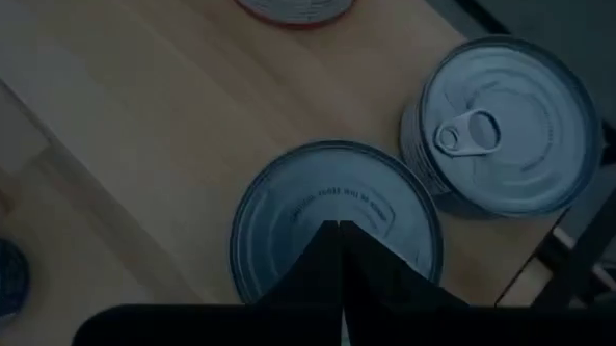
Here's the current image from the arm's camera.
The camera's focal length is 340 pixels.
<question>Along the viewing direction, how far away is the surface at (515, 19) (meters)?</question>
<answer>1.400 meters.</answer>
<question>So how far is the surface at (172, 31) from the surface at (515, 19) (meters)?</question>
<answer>1.637 meters.</answer>
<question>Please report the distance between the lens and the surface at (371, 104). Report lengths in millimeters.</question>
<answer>183 millimeters.</answer>
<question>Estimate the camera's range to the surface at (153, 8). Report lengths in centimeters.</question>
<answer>17.7 centimeters.</answer>
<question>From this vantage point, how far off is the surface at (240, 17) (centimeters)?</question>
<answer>18.3 centimeters.</answer>
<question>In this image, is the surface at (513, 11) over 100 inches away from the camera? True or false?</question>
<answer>False.</answer>
